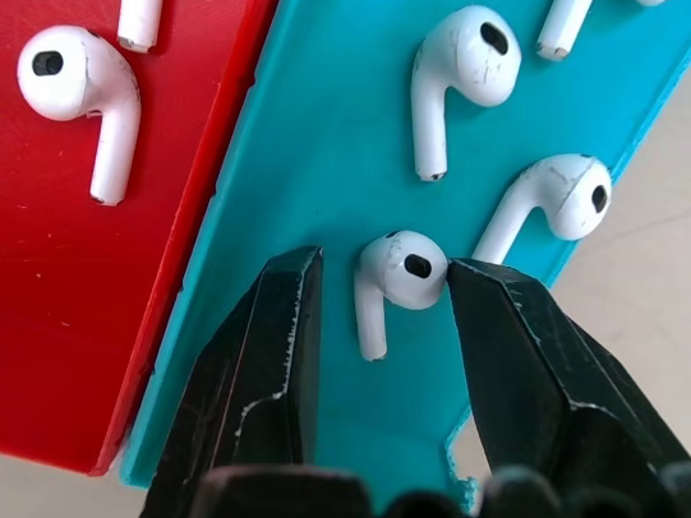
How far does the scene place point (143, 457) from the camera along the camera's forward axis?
0.089 meters

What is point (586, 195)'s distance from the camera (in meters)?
0.092

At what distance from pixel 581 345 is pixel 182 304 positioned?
58 millimetres

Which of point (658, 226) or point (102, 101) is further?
point (658, 226)

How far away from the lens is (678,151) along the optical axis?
10.2cm

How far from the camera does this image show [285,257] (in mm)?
93

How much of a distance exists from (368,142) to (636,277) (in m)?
0.070

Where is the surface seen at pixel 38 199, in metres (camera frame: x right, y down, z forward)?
(-0.059, -0.011, 0.096)

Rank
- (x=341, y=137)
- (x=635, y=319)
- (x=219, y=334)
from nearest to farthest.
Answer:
1. (x=219, y=334)
2. (x=341, y=137)
3. (x=635, y=319)

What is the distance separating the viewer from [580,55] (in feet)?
0.300

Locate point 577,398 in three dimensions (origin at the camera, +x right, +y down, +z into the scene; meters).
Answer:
(0.028, 0.017, 0.061)

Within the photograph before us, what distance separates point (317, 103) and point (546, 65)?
43 millimetres

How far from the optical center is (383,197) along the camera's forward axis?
0.100 meters

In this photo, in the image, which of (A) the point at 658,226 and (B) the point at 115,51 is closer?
(B) the point at 115,51

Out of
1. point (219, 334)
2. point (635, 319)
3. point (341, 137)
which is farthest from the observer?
point (635, 319)

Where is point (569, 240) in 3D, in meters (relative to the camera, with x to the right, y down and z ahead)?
(0.048, -0.004, 0.107)

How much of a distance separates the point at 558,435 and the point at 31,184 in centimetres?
9.9

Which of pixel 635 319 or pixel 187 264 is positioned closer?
pixel 187 264

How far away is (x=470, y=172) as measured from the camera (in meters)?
0.099

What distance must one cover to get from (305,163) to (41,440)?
0.069 metres

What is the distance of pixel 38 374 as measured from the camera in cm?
9.9

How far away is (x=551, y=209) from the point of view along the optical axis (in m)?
0.096
